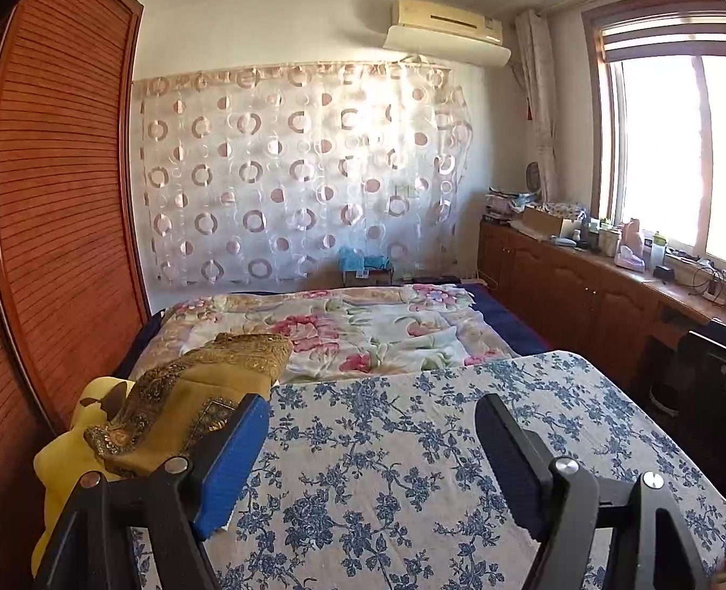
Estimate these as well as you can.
nearer item, the folded cloth near (192,400) vs the point at (451,198): the folded cloth near (192,400)
nearer item, the blue-flowered board near (433,491) vs the point at (322,449): the blue-flowered board near (433,491)
nearer item, the point at (520,465) vs the point at (391,219): the point at (520,465)
